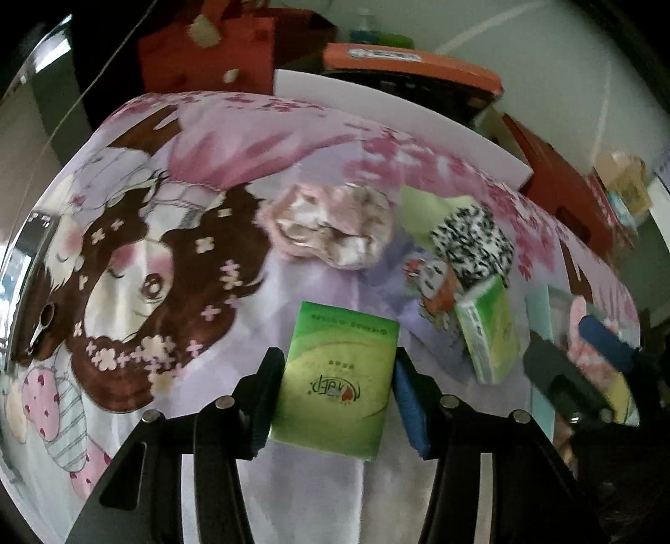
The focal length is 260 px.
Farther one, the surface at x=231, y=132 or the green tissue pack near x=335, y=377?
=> the surface at x=231, y=132
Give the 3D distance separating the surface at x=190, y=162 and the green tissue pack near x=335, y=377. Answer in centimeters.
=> 22.1 cm
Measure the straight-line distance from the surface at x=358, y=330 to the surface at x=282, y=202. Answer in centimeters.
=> 9.8 cm
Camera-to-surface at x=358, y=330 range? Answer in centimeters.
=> 10.9 cm
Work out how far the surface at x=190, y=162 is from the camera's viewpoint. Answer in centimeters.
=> 19.1 cm
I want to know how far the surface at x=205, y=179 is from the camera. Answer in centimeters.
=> 18.5 cm
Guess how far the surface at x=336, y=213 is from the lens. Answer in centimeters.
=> 14.9 cm
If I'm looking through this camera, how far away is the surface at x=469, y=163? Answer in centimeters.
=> 30.6 cm
